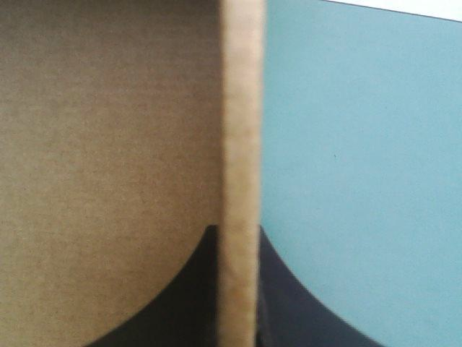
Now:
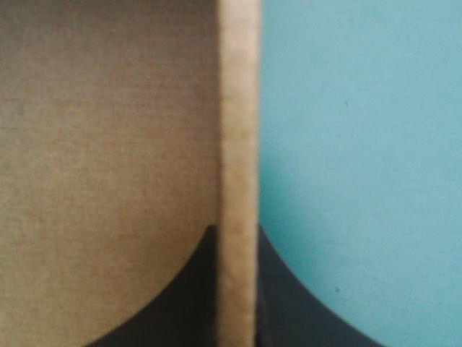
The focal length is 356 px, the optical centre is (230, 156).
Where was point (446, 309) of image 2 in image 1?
[410, 335]
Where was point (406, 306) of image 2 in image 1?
[376, 331]
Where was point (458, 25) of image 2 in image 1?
[427, 101]
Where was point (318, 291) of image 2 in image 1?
hidden
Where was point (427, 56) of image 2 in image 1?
[401, 123]
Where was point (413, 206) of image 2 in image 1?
[386, 244]
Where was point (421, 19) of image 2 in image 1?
[397, 94]
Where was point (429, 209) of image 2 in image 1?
[398, 247]
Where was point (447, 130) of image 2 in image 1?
[415, 183]
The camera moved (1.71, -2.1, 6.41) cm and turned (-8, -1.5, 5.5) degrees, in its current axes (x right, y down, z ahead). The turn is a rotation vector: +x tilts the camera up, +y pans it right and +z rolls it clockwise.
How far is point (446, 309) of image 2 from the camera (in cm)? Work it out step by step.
Match in image 1: (410, 335)
Lens distortion: small
With the camera's turn undone = (410, 335) rotated by (8, 1.5, -5.5) degrees = (425, 261)
Disparity in y = 261 - 309 = -48 px
Pixels from centre = 261 - 156 = 105 px
Depth = (focal length × move down - pixels from centre × move ahead) / disparity = (356 × (-2.1) - 105 × 6.41) / (-48) = (-747.6 - 673.05) / (-48) = -1420.65 / (-48) = 29.6 cm
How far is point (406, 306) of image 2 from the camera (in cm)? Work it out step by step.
Match in image 1: (376, 331)
Lens distortion: small
With the camera's turn undone = (376, 331) rotated by (8, 1.5, -5.5) degrees = (392, 260)
Disparity in y = 260 - 306 = -46 px
Pixels from centre = 260 - 156 = 104 px
Depth = (focal length × move down - pixels from centre × move ahead) / disparity = (356 × (-2.1) - 104 × 6.41) / (-46) = (-747.6 - 666.64) / (-46) = -1414.24 / (-46) = 30.7 cm
